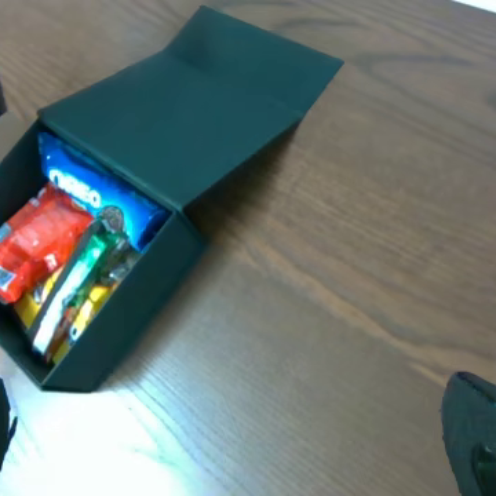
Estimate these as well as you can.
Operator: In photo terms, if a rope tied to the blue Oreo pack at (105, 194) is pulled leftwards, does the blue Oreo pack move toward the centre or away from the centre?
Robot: Away from the centre
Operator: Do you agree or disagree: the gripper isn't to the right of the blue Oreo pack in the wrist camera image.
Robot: Disagree
